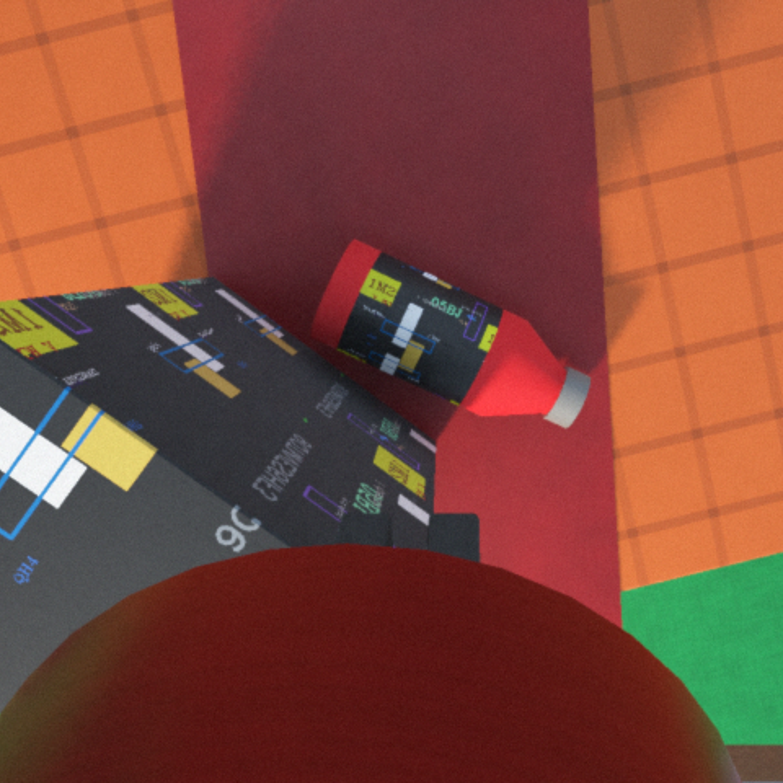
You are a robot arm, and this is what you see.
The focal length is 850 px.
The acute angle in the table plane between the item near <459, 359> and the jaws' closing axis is 25°.
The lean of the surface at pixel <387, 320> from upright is 89°.
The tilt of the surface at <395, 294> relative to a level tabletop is 28°.
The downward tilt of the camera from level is 80°.
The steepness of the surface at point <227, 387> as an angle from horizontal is 90°.
